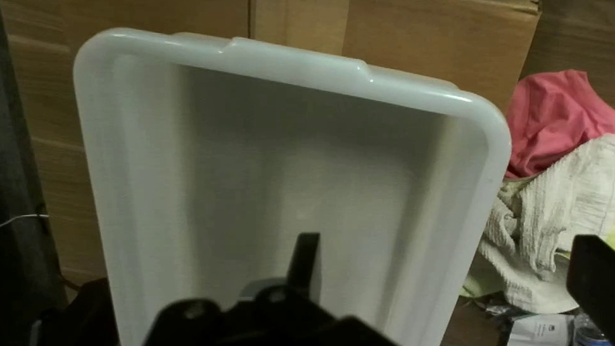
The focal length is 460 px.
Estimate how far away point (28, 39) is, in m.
0.657
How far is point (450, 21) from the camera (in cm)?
33.1
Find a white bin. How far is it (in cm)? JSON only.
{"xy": [303, 70], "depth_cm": 26.4}
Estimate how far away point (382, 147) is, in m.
0.383
